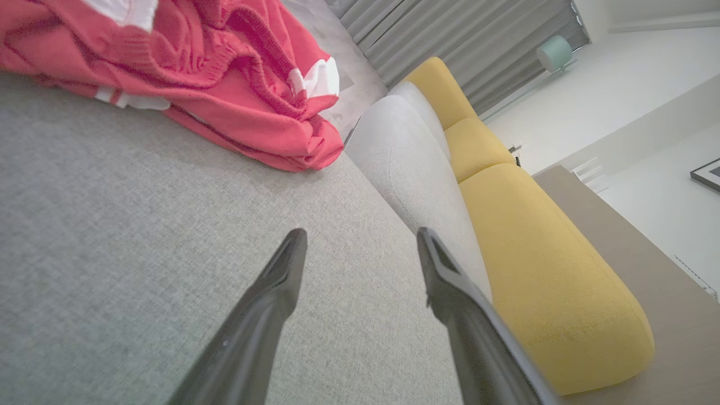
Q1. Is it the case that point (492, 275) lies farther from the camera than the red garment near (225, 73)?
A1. yes

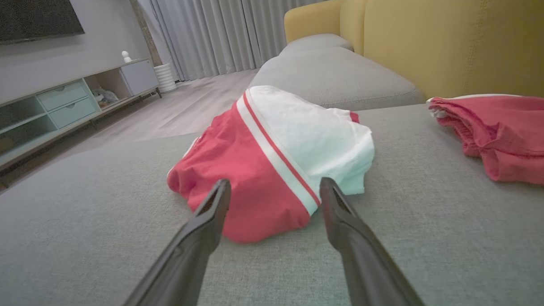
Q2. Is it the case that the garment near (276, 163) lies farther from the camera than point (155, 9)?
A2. no

